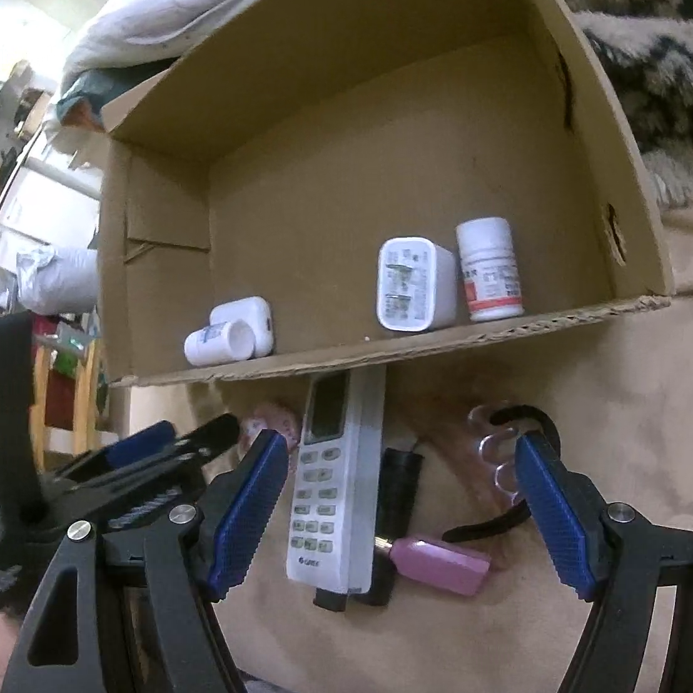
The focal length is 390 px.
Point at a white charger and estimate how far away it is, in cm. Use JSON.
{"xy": [413, 286], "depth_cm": 16.9}
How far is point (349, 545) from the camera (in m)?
0.150
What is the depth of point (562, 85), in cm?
13.6
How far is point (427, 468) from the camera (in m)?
0.184
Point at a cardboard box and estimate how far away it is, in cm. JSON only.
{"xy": [607, 111], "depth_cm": 8.5}
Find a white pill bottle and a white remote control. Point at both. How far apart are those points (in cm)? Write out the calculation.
White pill bottle: at (492, 269), depth ~ 17.0 cm
White remote control: at (331, 485), depth ~ 16.9 cm
Gap in the image plane ~ 12.4 cm
Depth gap = 17.0 - 16.9 = 0.1 cm
Total distance = sqrt(gap in the image plane**2 + depth gap**2) = sqrt(12.4**2 + 0.1**2) = 12.4 cm
